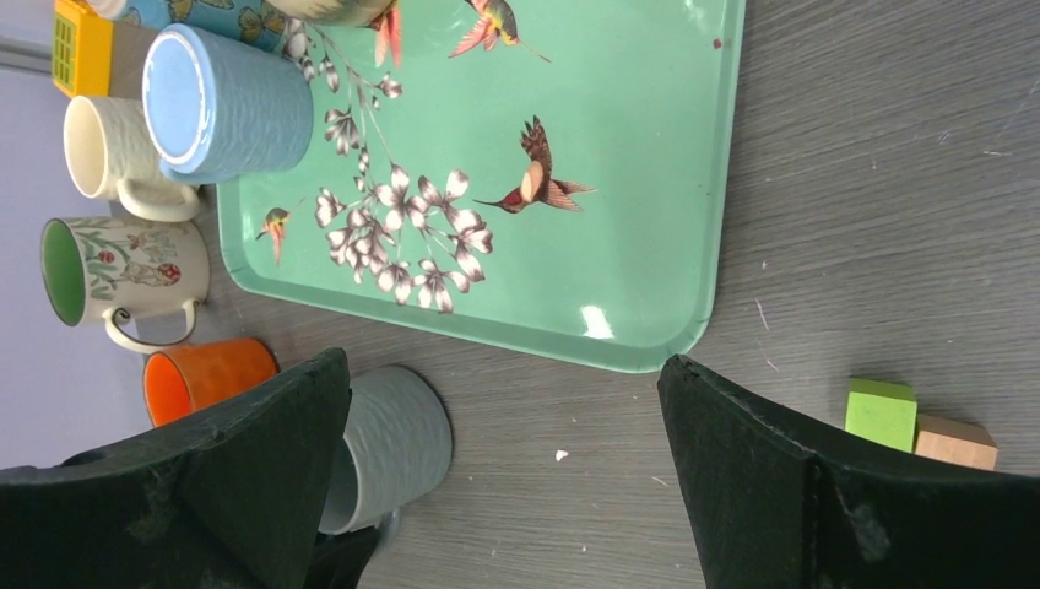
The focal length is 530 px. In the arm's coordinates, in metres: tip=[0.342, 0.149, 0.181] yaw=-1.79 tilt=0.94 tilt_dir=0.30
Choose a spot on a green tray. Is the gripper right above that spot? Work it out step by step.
Green tray: pixel (594, 293)
Going straight down, the gripper lands at: (678, 308)
Error right in the image ≈ -0.050 m
Error up in the image ≈ 0.006 m
Image right, in the arm's axes = (cos(yaw), sin(yaw)) = (cos(-1.79), sin(-1.79)) = (-0.217, -0.976)
Image up, in the arm's axes = (-sin(yaw), cos(yaw)) = (0.976, -0.217)
Move = error right × image right + error up × image up = -0.050 × (-0.217, -0.976) + 0.006 × (0.976, -0.217) = (0.017, 0.047) m
Target = tip + move = (0.342, 0.149) + (0.017, 0.047) = (0.359, 0.196) m
Length of the move = √(0.017² + 0.047²) = 0.050 m
Lined up (within 0.02 m)? 0.050 ≥ 0.02, so no
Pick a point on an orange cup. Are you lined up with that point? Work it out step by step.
Orange cup: pixel (196, 374)
Going straight down, the gripper lands at: (678, 308)
Error right in the image ≈ -0.379 m
Error up in the image ≈ -0.073 m
Image right, in the arm's axes = (cos(yaw), sin(yaw)) = (cos(-1.79), sin(-1.79)) = (-0.217, -0.976)
Image up, in the arm's axes = (-sin(yaw), cos(yaw)) = (0.976, -0.217)
Move = error right × image right + error up × image up = -0.379 × (-0.217, -0.976) + (-0.073) × (0.976, -0.217) = (0.011, 0.386) m
Target = tip + move = (0.342, 0.149) + (0.011, 0.386) = (0.353, 0.535) m
Length of the move = √(0.011² + 0.386²) = 0.386 m
Lined up (within 0.02 m)? 0.386 ≥ 0.02, so no
